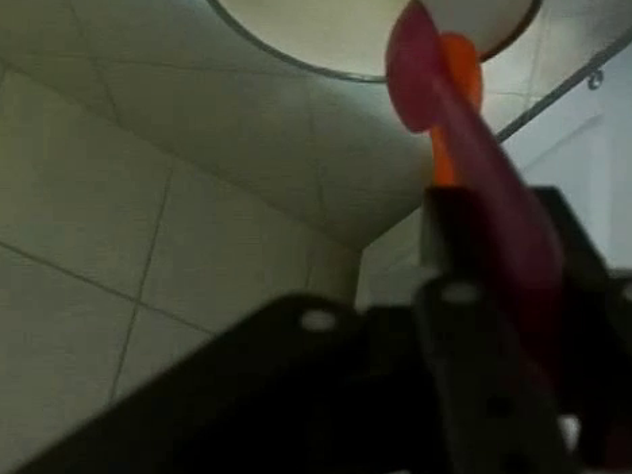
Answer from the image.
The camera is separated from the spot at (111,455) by 10 cm.
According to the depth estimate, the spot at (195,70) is 49 cm from the camera.
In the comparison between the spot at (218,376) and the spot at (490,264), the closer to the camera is the spot at (218,376).
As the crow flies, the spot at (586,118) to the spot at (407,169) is 15 cm.
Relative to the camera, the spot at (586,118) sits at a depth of 41 cm.
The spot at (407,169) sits 54 cm from the camera.
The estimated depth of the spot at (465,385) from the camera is 10 cm.
